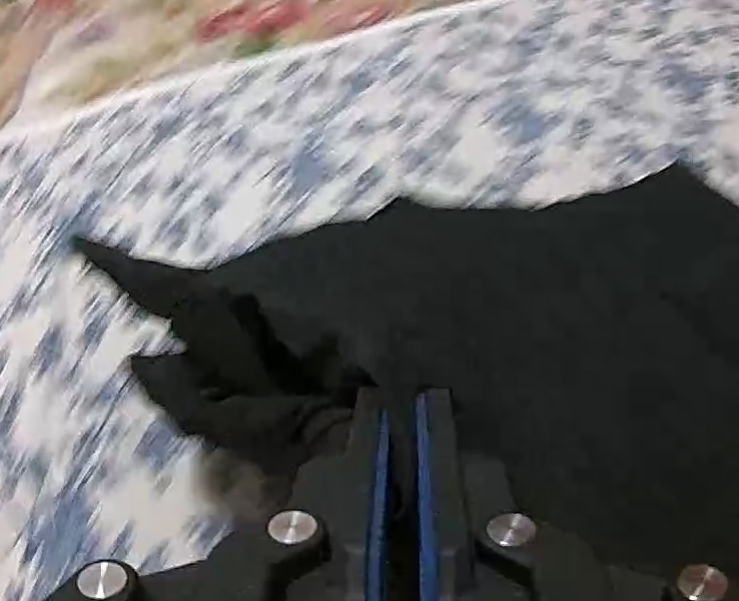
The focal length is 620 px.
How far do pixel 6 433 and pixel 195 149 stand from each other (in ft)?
1.162

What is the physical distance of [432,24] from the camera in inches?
30.09

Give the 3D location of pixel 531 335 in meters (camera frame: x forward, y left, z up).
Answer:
(0.341, -0.092, -0.021)

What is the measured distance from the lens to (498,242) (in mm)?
408

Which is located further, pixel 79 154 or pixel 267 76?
pixel 267 76

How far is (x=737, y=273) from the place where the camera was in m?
0.360

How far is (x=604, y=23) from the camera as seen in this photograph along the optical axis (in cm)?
71.2

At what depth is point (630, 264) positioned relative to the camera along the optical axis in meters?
0.376

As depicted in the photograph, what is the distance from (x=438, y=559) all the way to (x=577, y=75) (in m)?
0.671

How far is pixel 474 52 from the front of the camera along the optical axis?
69.4 cm

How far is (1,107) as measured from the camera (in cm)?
79.1

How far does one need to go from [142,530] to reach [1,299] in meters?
0.267

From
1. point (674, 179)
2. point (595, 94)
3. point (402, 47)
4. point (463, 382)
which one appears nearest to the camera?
point (463, 382)

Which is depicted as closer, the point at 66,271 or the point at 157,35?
the point at 66,271

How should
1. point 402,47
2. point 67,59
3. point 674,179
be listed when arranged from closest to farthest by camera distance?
point 674,179, point 402,47, point 67,59

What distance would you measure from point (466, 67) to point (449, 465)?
651 millimetres

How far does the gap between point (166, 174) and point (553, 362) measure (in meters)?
0.416

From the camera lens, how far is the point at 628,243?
394 mm

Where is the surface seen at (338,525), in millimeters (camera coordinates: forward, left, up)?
(85, 5, -33)

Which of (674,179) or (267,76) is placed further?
(267,76)

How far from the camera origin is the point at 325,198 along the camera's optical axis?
1.694 ft

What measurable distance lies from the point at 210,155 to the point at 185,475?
0.363 metres

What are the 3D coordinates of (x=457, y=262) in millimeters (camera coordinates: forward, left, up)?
(394, -57, 25)
